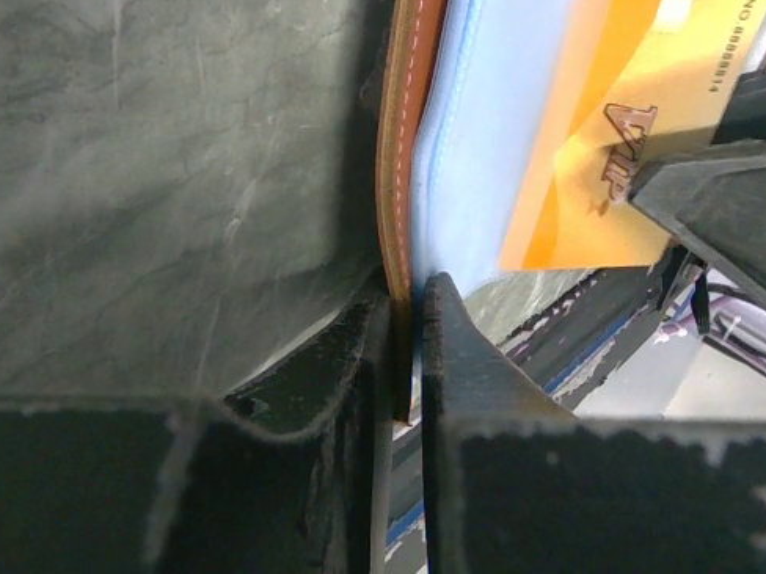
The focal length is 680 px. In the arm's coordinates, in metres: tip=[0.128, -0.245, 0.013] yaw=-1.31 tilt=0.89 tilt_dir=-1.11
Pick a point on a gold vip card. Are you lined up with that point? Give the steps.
Gold vip card: pixel (667, 16)
Spot straight below the gripper: (382, 260)
Gap right in the picture ≈ 0.075 m
Gap up in the picture ≈ 0.039 m
Picture right, in the arm's axes = (cos(yaw), sin(yaw)) = (cos(-1.31), sin(-1.31)) = (0.258, -0.966)
Picture up, in the arm's axes = (-sin(yaw), cos(yaw)) = (0.966, 0.258)
Move = gap right × picture right + gap up × picture up = 0.075 × (0.258, -0.966) + 0.039 × (0.966, 0.258) = (0.057, -0.062) m
New position = tip + move = (0.128, -0.245) + (0.057, -0.062) = (0.185, -0.307) m
Length of the move = √(0.057² + (-0.062)²) = 0.084 m
Lined up (within 0.02 m)? 0.084 ≥ 0.02, so no
